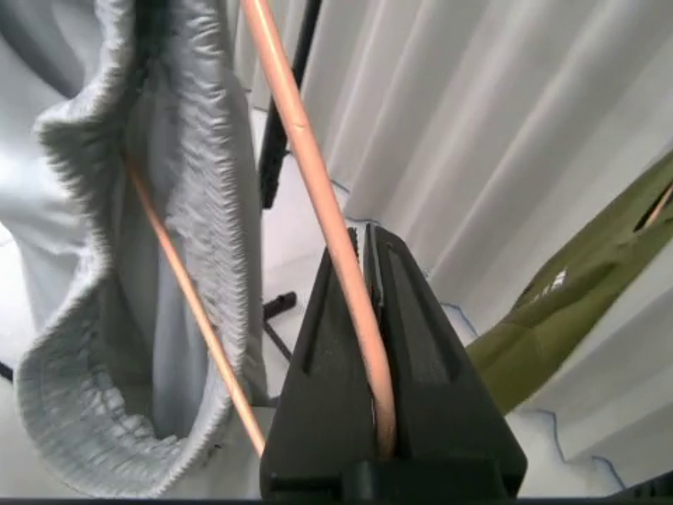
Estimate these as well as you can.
- Estimate the camera's range to pixel (544,32).
- roughly 40.4 inches
- Any idea how far pixel (544,139) is from pixel (520,117)?
- roughly 4.0 inches
- Between pixel (578,42) and pixel (623,328), how far is it?
- roughly 24.7 inches
- What's the distance to pixel (520,117) from the camera position?
- roughly 45.0 inches
- Who is nearer to the camera, pixel (502,167) or pixel (578,42)?
- pixel (578,42)
